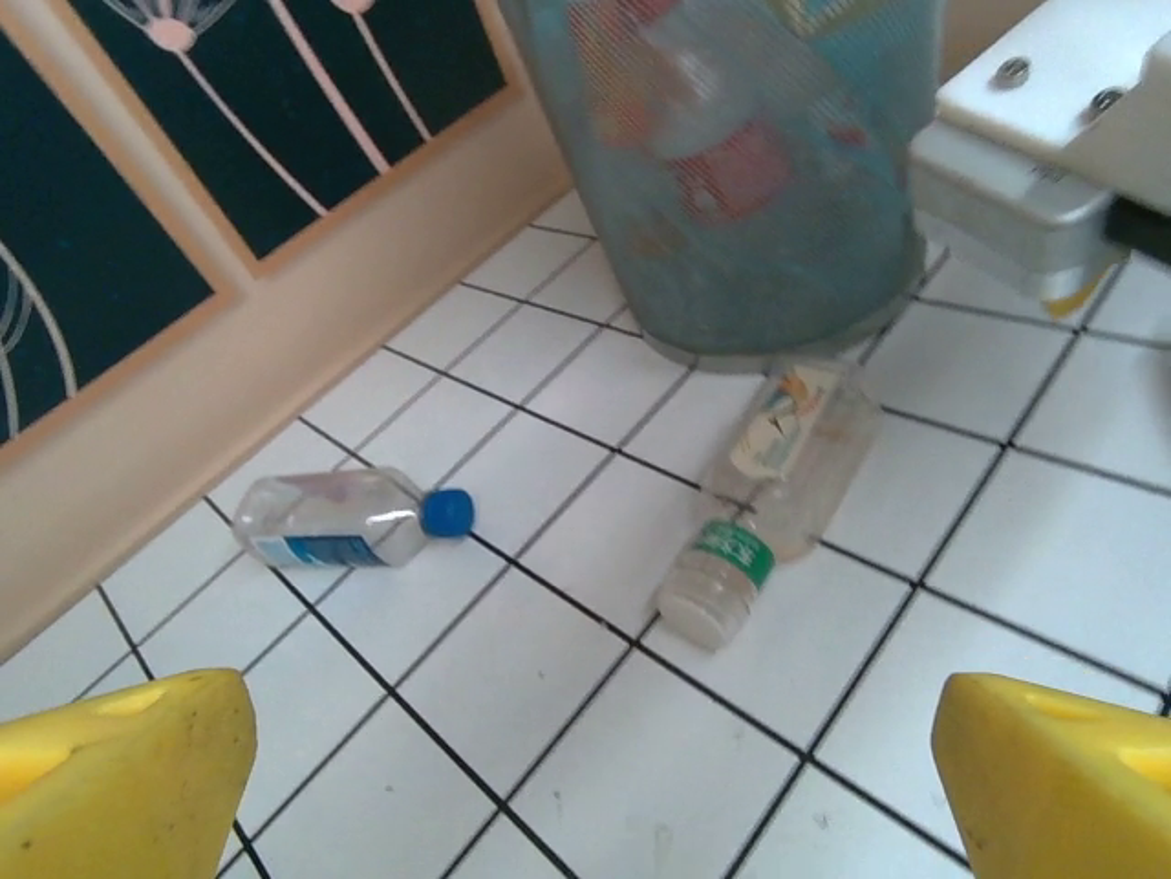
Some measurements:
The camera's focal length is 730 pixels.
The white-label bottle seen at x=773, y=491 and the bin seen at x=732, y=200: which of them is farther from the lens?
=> That would be the bin.
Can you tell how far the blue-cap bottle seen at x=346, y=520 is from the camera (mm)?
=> Roughly 444 mm from the viewpoint.
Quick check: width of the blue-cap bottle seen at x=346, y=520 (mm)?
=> My estimate is 62 mm.
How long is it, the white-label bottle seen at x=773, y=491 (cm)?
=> I'd guess 16.4 cm.
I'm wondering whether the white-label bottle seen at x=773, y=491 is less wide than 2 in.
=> No.
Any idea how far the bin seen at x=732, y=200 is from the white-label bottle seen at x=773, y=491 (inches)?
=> The distance is about 6.5 in.
